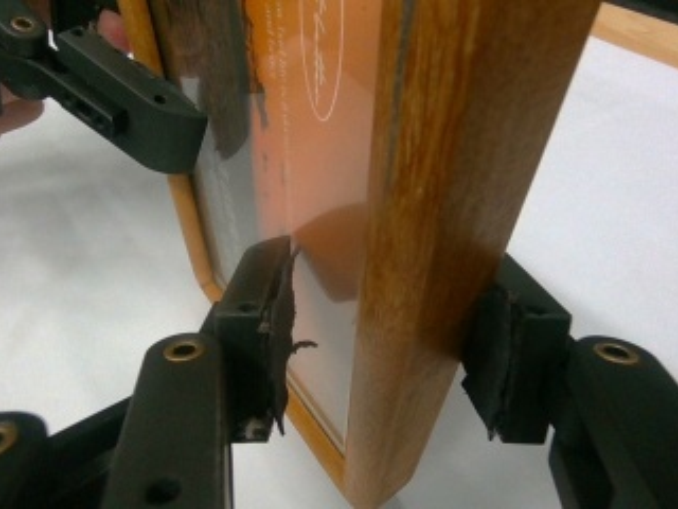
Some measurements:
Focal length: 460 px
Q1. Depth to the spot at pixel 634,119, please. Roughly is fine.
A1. It's about 26 centimetres away.

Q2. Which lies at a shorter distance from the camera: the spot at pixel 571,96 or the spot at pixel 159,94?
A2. the spot at pixel 159,94

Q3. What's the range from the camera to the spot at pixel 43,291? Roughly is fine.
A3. The camera is 22 centimetres from the spot at pixel 43,291.

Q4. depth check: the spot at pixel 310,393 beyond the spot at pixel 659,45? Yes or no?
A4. no

